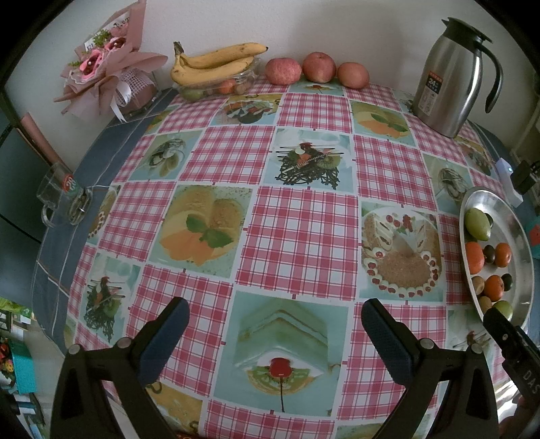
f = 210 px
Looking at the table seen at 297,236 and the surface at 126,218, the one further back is the surface at 126,218.
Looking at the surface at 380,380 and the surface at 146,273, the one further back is the surface at 146,273.
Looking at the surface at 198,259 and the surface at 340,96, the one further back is the surface at 340,96.
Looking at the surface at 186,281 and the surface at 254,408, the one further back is the surface at 186,281.
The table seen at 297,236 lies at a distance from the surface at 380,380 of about 18 cm.
